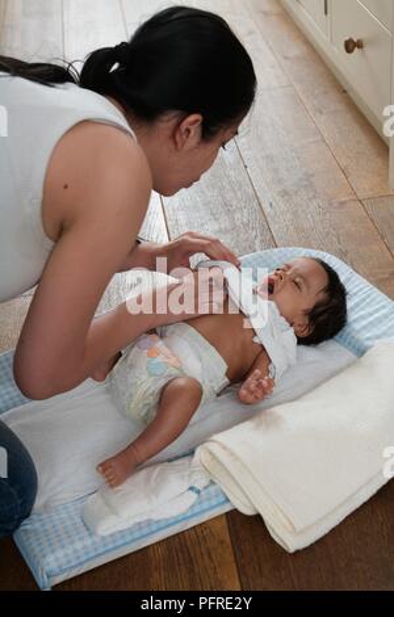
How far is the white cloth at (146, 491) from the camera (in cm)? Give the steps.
Edges: (82, 514), (210, 477)
True size ~ 20.5 cm
Size in the image = sqrt((210 - 82)**2 + (514 - 477)**2) = 133 px
Focal length ~ 850 px
Depth = focal length * true size / size in the image = 850 * 20.5 / 133 = 131.0 cm
